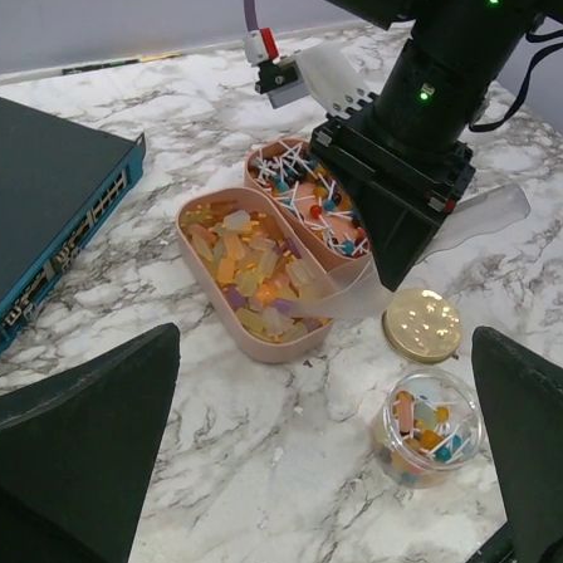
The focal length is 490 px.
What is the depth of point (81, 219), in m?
0.459
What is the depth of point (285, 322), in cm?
45.2
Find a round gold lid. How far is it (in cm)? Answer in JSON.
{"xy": [420, 322], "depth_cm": 50.5}
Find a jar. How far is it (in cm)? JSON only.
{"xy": [427, 429], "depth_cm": 42.0}
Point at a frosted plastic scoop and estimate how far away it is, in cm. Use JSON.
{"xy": [484, 218], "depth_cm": 31.8}
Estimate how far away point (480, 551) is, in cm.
39.9
